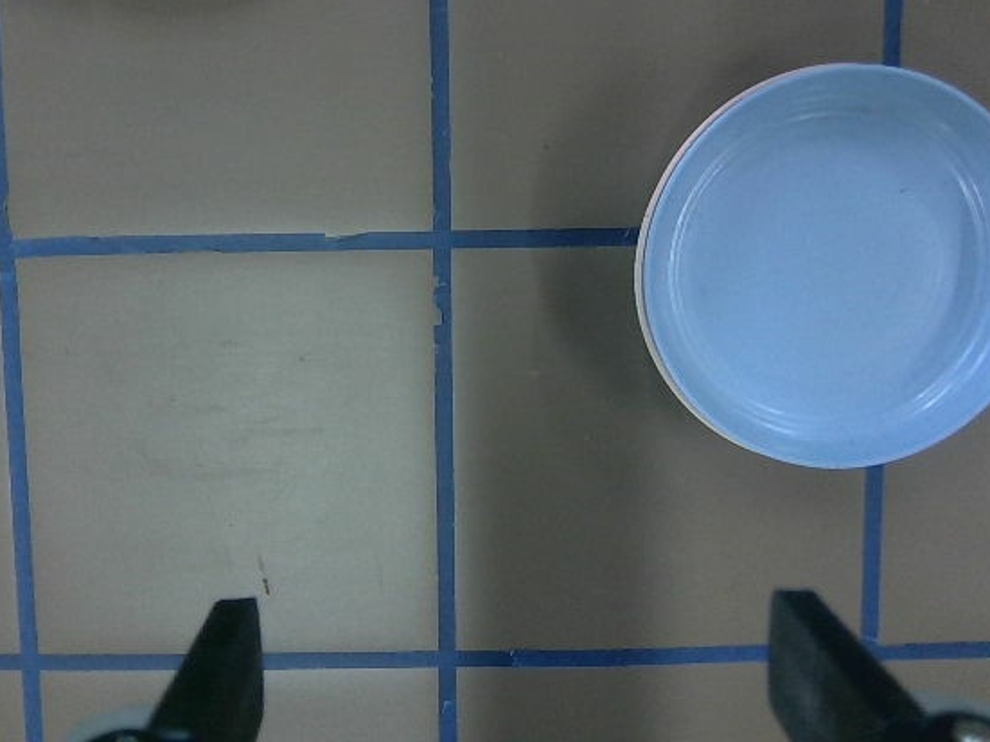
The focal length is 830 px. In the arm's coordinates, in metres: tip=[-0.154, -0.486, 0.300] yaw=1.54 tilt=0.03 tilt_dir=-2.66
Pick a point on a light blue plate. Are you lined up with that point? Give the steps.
Light blue plate: pixel (825, 256)
Where the gripper would land: (476, 373)
Gap right in the picture ≈ 0.188 m
Gap up in the picture ≈ 0.063 m
Picture right, in the arm's axes = (cos(yaw), sin(yaw)) = (cos(1.54), sin(1.54)) = (0.031, 1.000)
Picture up, in the arm's axes = (-sin(yaw), cos(yaw)) = (-1.000, 0.031)
Move = gap right · picture right + gap up · picture up = 0.188 · (0.031, 1.000) + 0.063 · (-1.000, 0.031) = (-0.057, 0.190) m
Target = tip + move = (-0.154, -0.486) + (-0.057, 0.190) = (-0.211, -0.296) m
Length of the move = √((-0.057)² + 0.190²) = 0.198 m
Lined up (within 0.02 m)? 0.198 ≥ 0.02, so no
